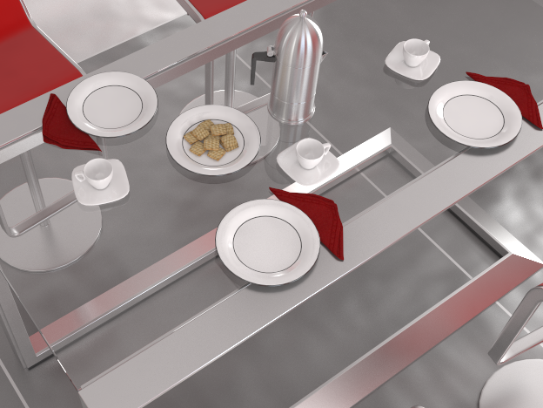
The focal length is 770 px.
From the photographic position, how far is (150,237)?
1.59 m

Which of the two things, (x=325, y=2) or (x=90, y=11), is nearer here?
(x=325, y=2)

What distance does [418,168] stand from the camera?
175cm

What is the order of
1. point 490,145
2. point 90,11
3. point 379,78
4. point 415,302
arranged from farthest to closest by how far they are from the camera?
point 90,11, point 415,302, point 379,78, point 490,145

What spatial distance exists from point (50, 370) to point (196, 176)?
111 centimetres

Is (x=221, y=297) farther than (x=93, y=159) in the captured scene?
No

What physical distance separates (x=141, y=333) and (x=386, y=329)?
4.43 feet

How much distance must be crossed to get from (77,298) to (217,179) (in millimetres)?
412

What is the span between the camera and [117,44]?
340cm

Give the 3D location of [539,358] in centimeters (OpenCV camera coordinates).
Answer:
(87, 50, 260)

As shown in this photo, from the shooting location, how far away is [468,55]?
1990 mm

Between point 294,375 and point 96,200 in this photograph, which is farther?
point 294,375

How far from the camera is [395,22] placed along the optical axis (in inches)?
80.7

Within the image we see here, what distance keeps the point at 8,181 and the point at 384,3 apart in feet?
3.59

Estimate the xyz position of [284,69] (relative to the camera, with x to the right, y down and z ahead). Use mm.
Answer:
(28, -292, 1686)

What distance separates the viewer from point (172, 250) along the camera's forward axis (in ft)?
5.17

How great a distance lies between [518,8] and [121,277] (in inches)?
51.2

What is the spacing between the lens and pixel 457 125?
1.84m

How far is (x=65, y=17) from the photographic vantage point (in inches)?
137

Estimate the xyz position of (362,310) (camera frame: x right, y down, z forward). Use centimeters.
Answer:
(31, 36, 267)

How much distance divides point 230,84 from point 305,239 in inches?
19.1

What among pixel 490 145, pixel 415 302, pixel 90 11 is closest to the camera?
pixel 490 145

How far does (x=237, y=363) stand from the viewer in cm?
252
